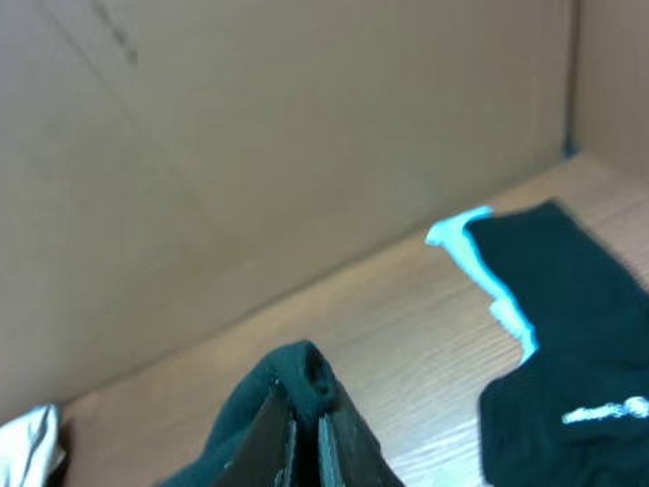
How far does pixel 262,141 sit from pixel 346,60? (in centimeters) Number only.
16.9
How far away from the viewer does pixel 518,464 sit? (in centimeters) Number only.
53.5
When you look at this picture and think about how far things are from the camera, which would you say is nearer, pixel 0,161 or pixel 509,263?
pixel 0,161
